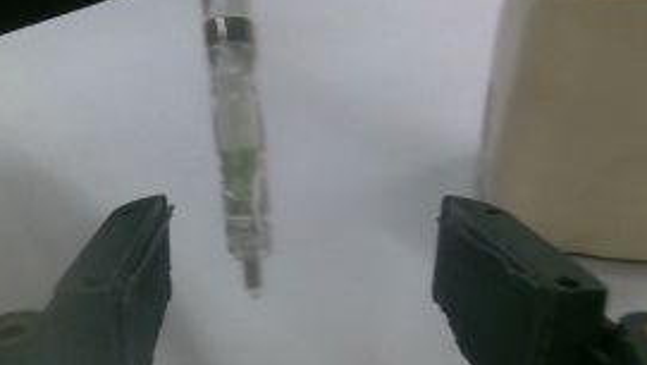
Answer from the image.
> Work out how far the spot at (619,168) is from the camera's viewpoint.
approximately 18 cm
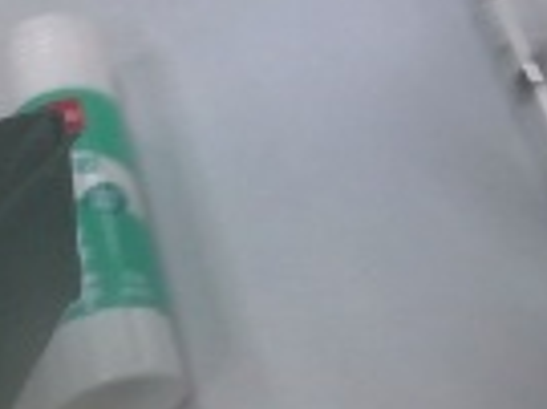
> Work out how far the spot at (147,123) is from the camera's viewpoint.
approximately 22 cm
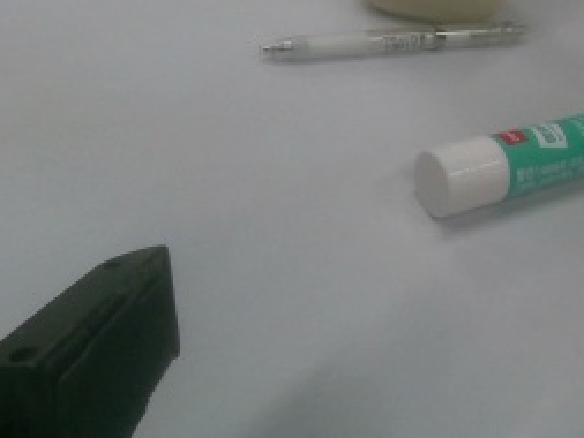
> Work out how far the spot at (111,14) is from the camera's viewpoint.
approximately 28 cm
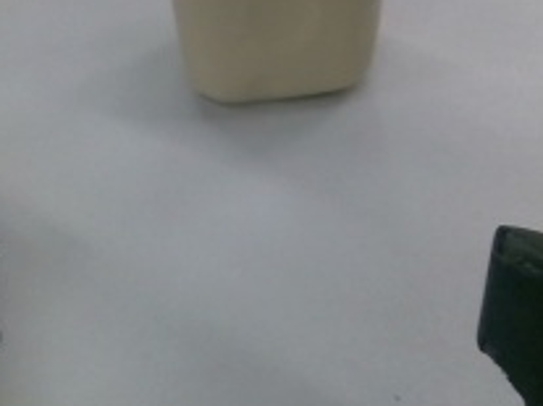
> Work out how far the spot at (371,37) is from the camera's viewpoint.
approximately 24 cm
